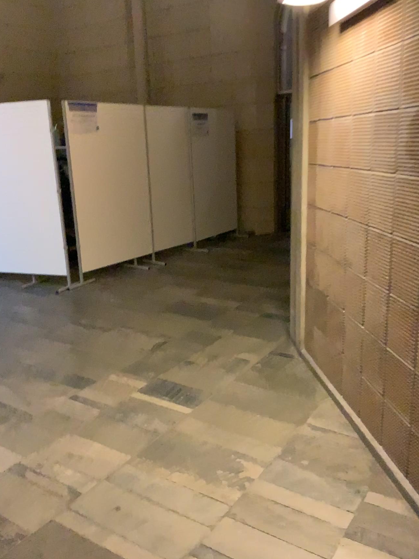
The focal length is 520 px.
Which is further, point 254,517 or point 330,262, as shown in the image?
point 330,262

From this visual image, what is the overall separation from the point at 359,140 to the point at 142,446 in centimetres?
183

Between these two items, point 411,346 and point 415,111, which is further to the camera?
point 411,346

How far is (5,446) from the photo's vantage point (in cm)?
261

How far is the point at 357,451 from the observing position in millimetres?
2513

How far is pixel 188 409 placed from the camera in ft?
9.66

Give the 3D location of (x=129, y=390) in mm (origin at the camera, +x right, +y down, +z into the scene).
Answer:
(-488, 678, 3186)

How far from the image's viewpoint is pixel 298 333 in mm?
3698

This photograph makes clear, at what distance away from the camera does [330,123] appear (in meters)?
2.89

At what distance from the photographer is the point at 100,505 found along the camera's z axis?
2184mm

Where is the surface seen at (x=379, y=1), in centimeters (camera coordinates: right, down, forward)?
(72, -118, 221)

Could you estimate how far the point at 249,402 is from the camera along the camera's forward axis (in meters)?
3.01

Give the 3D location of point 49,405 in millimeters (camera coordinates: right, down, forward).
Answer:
(-931, 728, 3016)

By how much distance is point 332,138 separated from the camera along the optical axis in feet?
9.40

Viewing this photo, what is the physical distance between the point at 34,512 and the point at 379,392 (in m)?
1.61

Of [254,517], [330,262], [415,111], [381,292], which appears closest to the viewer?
[415,111]

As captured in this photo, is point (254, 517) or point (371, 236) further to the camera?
point (371, 236)

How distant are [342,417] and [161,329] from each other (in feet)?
5.88

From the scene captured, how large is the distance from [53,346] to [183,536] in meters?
2.22

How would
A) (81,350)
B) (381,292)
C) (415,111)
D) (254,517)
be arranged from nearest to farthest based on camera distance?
(415,111)
(254,517)
(381,292)
(81,350)

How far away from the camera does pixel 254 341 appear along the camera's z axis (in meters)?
3.89

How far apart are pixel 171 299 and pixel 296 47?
8.02 ft

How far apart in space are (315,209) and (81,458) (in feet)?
6.42
